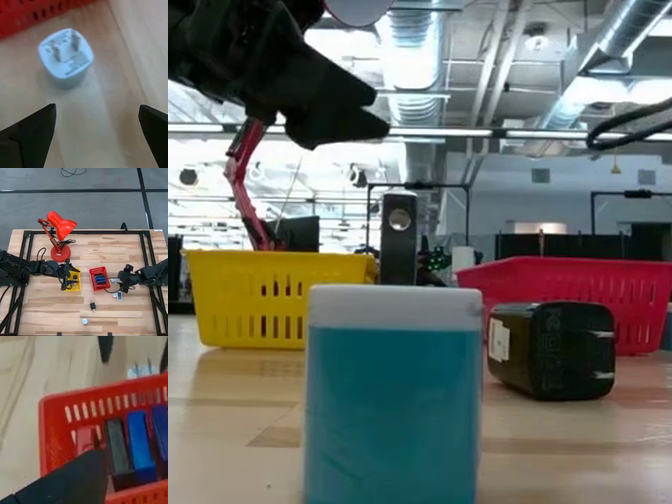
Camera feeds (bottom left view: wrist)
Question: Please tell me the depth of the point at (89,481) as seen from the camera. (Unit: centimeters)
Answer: Roughly 8.9 centimeters.

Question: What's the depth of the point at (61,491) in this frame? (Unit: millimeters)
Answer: Roughly 79 millimeters.

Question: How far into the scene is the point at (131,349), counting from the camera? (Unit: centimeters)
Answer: Roughly 45.3 centimeters.

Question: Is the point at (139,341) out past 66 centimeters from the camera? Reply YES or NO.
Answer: NO.

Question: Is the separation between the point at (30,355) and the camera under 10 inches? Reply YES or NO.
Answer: NO.

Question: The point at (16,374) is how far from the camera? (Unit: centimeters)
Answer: Roughly 45.2 centimeters.

